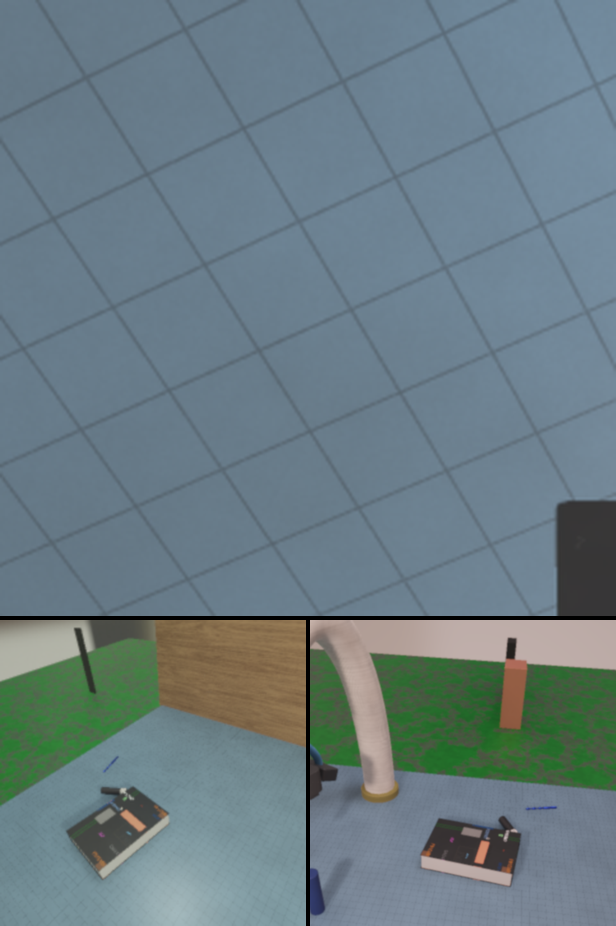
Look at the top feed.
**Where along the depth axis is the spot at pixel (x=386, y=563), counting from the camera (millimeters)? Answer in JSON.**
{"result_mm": 209}

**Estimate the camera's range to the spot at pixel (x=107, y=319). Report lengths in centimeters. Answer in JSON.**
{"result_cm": 19.6}

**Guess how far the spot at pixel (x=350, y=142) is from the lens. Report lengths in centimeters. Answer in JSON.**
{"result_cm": 18.1}

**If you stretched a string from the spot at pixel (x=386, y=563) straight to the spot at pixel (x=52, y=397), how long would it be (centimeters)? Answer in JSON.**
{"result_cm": 5.4}

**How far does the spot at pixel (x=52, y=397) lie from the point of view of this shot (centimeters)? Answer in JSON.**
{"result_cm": 20.3}

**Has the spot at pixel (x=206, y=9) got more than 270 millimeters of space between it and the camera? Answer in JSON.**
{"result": false}

